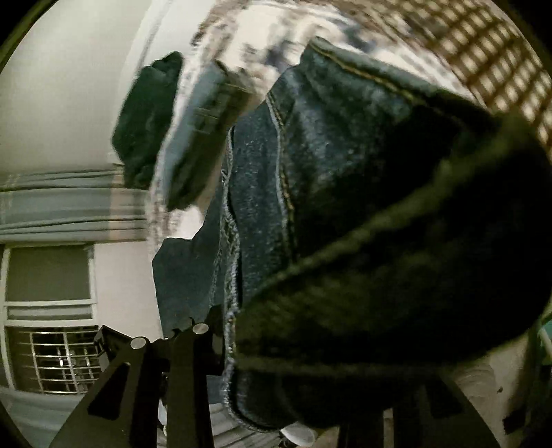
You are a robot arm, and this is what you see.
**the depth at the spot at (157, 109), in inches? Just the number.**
42.1

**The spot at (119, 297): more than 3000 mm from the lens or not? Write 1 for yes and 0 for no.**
0

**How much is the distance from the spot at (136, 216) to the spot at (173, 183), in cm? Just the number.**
170.4

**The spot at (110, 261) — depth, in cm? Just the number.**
145.7

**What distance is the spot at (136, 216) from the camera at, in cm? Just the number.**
173.8

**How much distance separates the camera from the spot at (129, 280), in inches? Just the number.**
59.0

